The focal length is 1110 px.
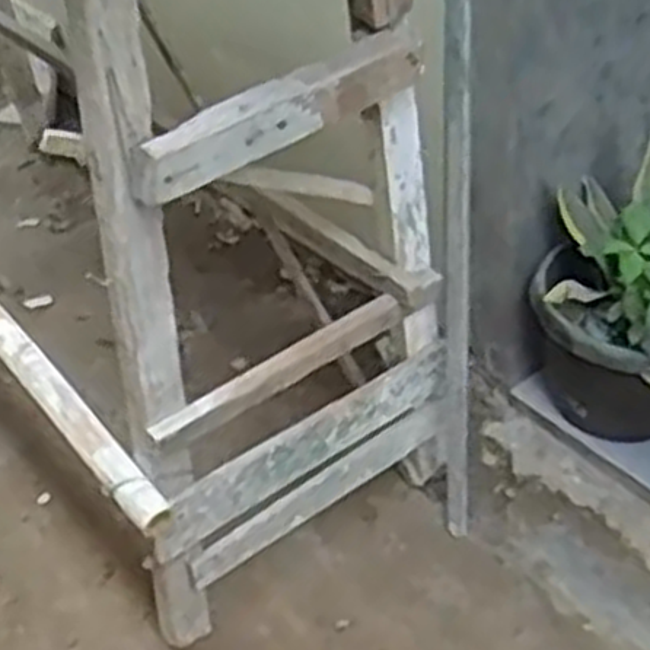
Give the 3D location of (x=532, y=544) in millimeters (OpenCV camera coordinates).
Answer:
(330, 347, 1835)

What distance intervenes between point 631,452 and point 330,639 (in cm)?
56.8

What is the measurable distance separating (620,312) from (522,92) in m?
0.362

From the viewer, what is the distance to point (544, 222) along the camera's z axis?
1852 millimetres

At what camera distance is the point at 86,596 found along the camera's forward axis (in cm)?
186.5

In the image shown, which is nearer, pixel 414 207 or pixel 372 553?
pixel 414 207

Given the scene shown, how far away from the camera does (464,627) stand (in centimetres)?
172.5

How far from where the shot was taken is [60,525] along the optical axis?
197.1 centimetres

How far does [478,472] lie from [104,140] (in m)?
0.960

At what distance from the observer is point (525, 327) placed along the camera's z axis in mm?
1951

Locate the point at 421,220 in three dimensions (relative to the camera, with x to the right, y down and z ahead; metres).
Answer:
(0.141, -0.153, 1.624)

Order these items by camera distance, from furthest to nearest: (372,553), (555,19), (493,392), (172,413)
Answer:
(493,392), (372,553), (555,19), (172,413)

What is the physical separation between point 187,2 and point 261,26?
187 millimetres

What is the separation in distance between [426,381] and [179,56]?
3.419ft

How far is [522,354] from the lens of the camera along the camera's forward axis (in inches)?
77.74

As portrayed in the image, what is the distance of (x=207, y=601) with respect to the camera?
5.646 feet

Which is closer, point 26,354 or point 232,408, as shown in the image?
point 232,408

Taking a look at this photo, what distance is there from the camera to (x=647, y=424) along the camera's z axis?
1791 millimetres

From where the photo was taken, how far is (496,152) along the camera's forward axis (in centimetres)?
173.9

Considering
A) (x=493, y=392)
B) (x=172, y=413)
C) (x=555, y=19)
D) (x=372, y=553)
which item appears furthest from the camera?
(x=493, y=392)

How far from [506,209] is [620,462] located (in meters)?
0.454

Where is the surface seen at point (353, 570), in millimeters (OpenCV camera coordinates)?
(43, 387, 1812)

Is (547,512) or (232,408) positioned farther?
(547,512)
